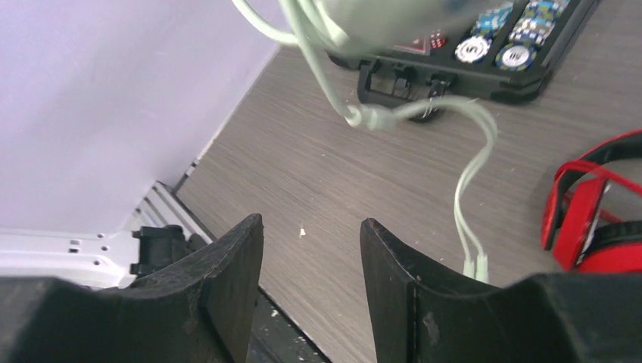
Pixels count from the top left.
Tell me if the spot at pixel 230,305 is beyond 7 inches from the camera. no
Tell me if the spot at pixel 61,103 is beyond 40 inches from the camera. no
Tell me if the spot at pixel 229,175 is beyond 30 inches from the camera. no
